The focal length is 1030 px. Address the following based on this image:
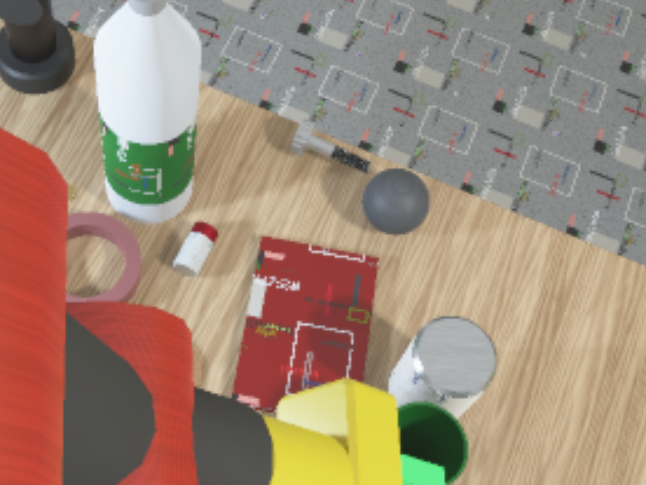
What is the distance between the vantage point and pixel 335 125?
7.068 ft

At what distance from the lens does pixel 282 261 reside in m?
1.015

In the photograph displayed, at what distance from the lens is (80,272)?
990 mm

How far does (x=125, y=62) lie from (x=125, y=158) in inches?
5.21

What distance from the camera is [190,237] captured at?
99.7cm

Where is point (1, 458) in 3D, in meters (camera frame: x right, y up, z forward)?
(-0.066, -0.045, 0.209)

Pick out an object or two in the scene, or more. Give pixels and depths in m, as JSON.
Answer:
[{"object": "can", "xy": [445, 366], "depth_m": 0.885}, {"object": "ball", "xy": [396, 202], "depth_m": 1.003}, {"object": "book", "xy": [303, 322], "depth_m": 0.991}, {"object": "battery", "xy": [195, 249], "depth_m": 0.990}]

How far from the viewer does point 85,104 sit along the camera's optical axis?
1.071m

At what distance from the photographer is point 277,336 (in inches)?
38.61

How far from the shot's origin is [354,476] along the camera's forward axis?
47.8 cm

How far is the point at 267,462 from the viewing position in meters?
0.430

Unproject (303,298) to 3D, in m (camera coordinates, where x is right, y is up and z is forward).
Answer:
(-0.020, -0.054, 1.001)

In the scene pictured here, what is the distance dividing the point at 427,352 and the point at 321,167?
27.2cm
